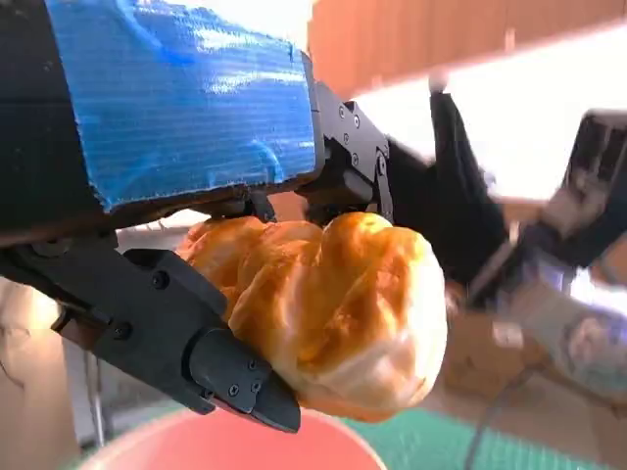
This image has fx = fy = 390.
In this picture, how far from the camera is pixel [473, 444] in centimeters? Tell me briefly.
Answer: Pixel [473, 444] is at a depth of 36.9 centimetres.
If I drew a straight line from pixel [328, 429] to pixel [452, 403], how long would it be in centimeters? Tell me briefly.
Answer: Pixel [328, 429] and pixel [452, 403] are 149.0 centimetres apart.
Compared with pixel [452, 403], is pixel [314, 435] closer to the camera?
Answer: yes
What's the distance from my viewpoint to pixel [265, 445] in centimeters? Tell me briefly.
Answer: Pixel [265, 445] has a depth from the camera of 28.1 centimetres.
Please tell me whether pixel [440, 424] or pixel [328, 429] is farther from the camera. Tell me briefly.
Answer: For pixel [440, 424] versus pixel [328, 429], the deeper object is pixel [440, 424].
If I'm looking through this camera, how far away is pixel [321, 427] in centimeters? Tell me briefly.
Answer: In this image, the depth of pixel [321, 427] is roughly 26.6 centimetres.
